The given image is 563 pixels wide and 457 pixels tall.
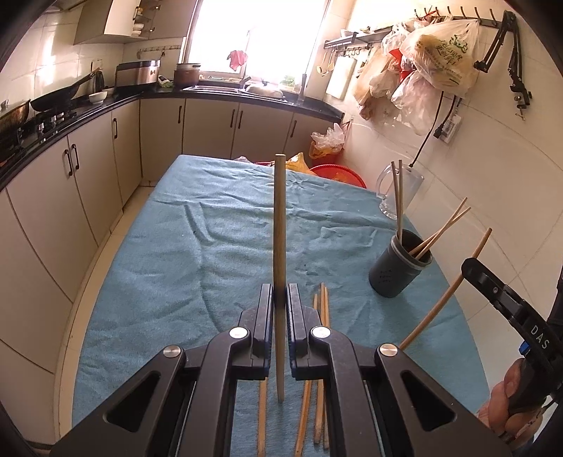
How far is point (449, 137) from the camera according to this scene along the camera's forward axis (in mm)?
510

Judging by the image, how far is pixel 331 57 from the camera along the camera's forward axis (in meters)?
1.31

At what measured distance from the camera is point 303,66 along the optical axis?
149.5 centimetres

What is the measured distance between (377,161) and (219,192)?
0.83 metres

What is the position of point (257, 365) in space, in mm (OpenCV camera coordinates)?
(-8, 46, 66)

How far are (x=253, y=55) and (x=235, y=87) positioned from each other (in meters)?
0.39

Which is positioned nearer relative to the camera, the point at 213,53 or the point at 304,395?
the point at 304,395

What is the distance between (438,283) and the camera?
1.347ft

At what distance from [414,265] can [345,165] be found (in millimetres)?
1091

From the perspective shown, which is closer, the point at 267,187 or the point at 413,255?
the point at 413,255

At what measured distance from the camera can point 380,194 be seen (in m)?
0.61

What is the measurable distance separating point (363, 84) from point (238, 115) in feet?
2.67

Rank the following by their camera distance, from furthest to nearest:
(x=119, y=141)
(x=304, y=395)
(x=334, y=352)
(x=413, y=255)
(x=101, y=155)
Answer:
(x=119, y=141) → (x=101, y=155) → (x=413, y=255) → (x=304, y=395) → (x=334, y=352)

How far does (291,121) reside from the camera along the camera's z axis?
4.361ft

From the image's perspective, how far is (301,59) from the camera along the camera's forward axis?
1.45 m

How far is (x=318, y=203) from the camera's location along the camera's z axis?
510mm

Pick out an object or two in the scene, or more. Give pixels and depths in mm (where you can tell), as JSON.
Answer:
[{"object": "upright chopstick", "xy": [280, 225]}, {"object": "dark cup", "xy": [401, 269], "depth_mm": 301}]

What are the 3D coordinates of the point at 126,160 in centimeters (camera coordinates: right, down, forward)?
(-102.5, -49.6, 111.5)
